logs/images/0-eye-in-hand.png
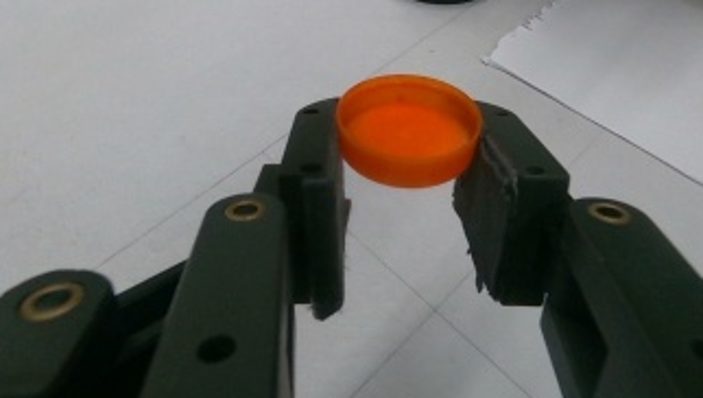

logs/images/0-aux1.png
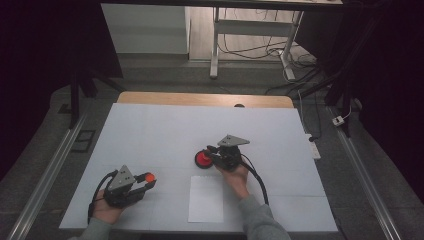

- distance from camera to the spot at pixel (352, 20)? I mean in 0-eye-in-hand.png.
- 23.7 cm
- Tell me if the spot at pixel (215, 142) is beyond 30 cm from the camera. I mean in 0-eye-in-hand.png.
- No
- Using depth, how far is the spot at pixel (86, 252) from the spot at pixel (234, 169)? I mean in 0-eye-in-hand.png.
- 5.9 cm
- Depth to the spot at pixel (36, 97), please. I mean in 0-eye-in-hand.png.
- 21.5 cm
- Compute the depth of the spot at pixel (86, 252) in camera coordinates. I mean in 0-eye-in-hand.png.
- 17.1 cm
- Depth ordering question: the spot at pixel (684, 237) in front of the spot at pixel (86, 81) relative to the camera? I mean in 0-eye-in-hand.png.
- Yes
